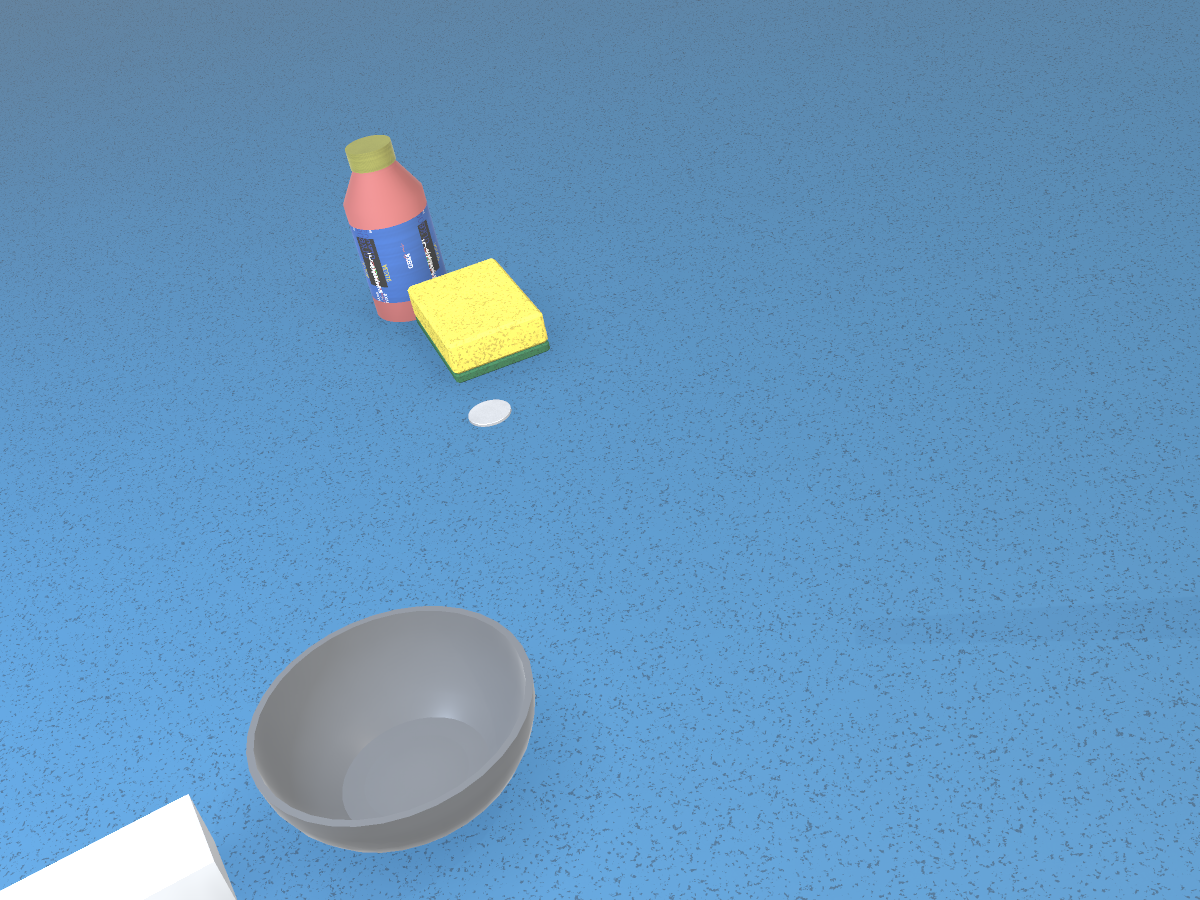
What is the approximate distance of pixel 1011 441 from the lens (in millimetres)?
651

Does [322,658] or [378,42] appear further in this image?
[378,42]

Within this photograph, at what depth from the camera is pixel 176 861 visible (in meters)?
0.484

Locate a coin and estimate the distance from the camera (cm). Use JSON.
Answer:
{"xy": [489, 413], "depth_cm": 75.7}

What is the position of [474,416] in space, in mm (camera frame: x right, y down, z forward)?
(-74, -20, 757)

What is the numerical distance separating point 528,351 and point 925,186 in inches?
12.31

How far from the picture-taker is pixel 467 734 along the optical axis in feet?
1.798

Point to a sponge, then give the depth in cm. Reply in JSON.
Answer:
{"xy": [478, 320], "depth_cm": 79.8}

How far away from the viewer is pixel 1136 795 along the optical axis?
47.0 cm

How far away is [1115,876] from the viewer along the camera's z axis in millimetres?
446

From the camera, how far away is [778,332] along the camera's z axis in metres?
0.776

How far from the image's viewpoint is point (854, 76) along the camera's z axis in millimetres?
1089

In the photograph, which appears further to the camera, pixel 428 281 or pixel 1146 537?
pixel 428 281

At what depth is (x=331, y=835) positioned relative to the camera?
47.2cm

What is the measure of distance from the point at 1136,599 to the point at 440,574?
323 millimetres

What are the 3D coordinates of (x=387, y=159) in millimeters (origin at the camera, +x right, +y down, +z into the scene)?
(-136, -186, 825)

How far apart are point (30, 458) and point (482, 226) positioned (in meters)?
0.360

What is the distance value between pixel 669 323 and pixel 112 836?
0.449m

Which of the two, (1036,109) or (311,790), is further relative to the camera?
(1036,109)
